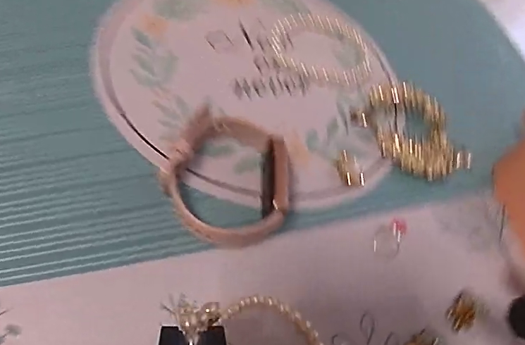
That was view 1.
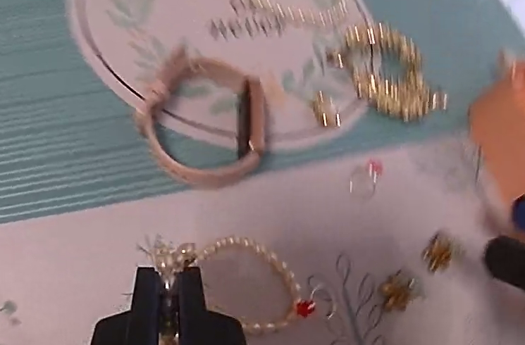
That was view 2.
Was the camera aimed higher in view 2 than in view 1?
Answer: No.
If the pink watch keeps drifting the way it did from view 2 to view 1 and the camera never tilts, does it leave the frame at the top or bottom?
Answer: Bottom.
